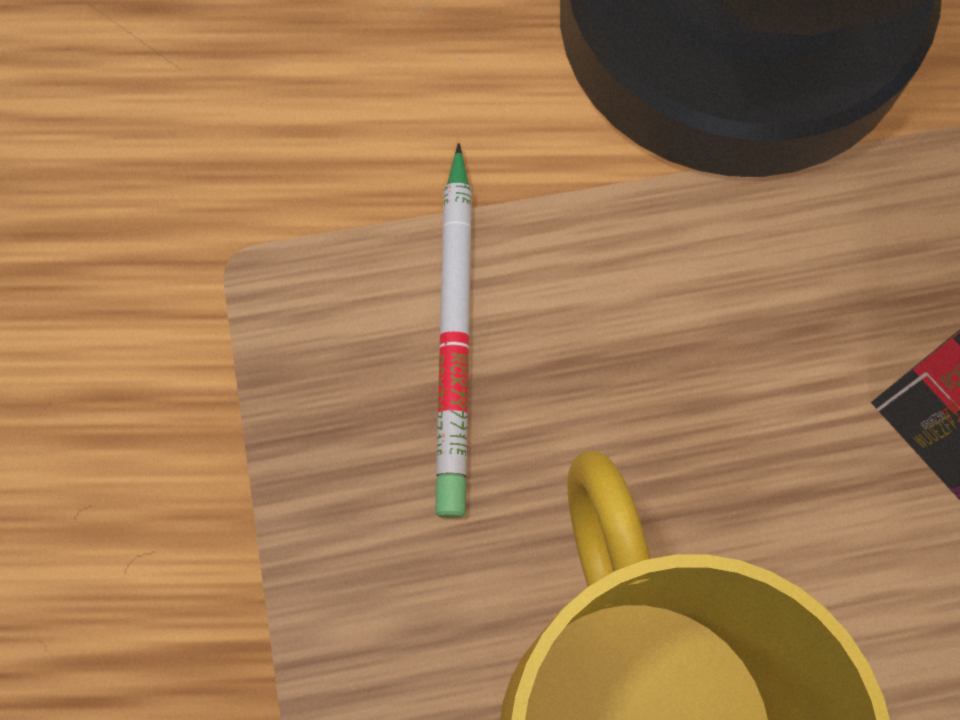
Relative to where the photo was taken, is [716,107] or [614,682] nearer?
[614,682]

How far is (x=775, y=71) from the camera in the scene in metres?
0.383

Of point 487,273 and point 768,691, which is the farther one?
point 487,273

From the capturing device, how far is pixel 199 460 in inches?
14.95

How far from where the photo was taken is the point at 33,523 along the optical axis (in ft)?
1.224

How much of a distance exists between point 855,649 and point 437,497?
0.483ft

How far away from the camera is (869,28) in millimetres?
389

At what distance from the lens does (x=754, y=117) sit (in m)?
0.378

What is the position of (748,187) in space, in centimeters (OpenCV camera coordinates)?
(9.7, -6.2, 40.9)

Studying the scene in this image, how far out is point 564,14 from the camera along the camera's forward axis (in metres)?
0.410

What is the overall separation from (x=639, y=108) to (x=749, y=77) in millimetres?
38

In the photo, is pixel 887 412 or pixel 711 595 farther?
pixel 887 412

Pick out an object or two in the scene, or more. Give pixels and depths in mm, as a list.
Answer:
- pen [454,344]: 380 mm

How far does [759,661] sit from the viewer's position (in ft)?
1.105

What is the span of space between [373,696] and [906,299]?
0.740ft

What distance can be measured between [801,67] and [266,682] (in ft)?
0.879

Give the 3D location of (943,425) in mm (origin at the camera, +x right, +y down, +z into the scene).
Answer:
(144, 20, 353)

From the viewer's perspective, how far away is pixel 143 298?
1.302 ft
